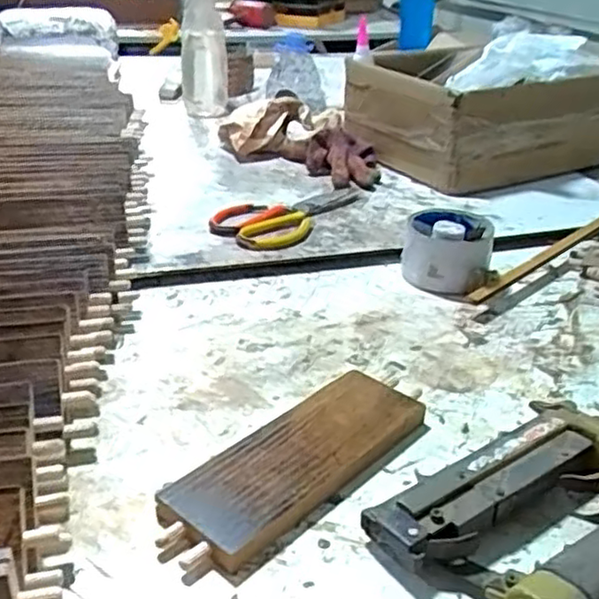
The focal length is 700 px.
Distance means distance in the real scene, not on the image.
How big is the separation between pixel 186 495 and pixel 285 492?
0.186 feet

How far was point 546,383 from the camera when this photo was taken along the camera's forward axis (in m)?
0.545

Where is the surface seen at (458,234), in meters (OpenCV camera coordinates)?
(0.149, -0.061, 0.658)

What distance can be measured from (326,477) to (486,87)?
60.5 centimetres

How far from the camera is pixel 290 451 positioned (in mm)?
438

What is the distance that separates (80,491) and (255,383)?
15.6 cm

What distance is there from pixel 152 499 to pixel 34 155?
50.3cm

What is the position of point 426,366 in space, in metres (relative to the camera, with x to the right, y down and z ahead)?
(0.102, 0.054, 0.563)

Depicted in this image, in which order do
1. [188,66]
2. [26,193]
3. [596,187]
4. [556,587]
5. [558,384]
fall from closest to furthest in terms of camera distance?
[556,587]
[558,384]
[26,193]
[596,187]
[188,66]

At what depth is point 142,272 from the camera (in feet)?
2.193

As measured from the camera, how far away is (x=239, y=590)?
366mm

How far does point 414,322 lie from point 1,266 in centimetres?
34.9

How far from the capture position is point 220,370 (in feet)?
1.802

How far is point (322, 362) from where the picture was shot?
562 mm

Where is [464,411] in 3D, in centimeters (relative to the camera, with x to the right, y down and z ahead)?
(12.0, 8.2, 51.0)

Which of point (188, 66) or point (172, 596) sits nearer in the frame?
point (172, 596)

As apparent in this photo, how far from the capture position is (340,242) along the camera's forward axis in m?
0.738

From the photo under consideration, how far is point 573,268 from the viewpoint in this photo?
0.723 metres

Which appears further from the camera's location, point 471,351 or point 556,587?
point 471,351

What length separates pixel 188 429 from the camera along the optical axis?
18.97 inches

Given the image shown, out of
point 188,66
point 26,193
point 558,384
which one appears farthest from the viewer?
point 188,66

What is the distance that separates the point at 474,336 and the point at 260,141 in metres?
0.505

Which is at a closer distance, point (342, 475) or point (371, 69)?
point (342, 475)
